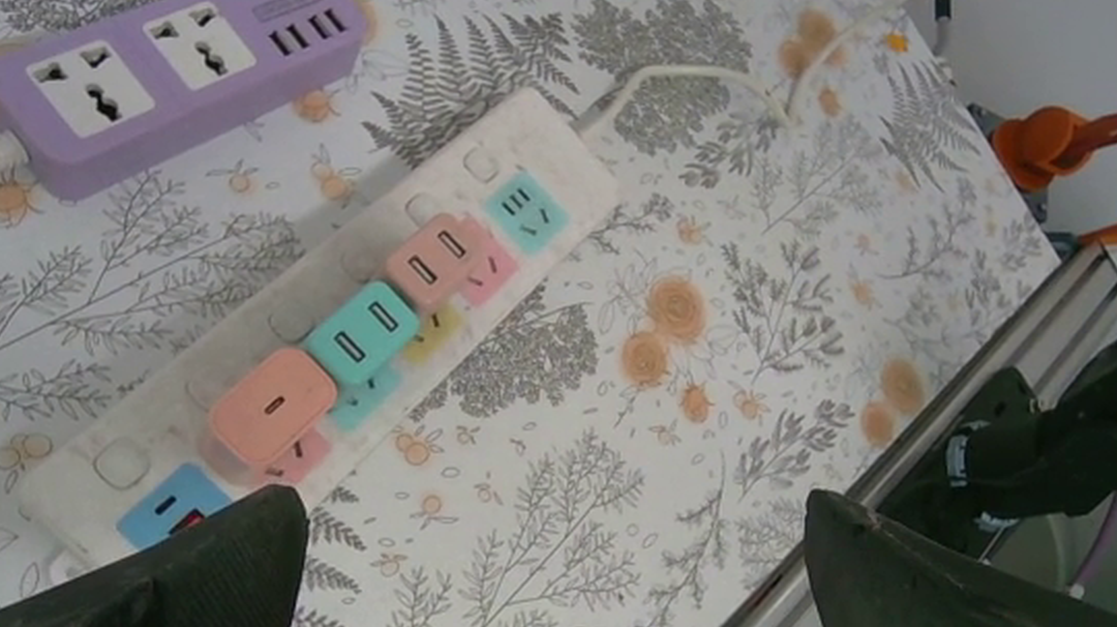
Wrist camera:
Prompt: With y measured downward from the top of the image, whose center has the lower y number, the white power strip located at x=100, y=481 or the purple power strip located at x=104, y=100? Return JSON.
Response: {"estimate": "the purple power strip"}

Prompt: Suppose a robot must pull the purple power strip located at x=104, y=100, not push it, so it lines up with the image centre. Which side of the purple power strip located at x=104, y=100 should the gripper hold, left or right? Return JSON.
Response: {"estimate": "right"}

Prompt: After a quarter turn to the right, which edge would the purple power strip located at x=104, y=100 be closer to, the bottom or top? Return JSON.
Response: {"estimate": "top"}

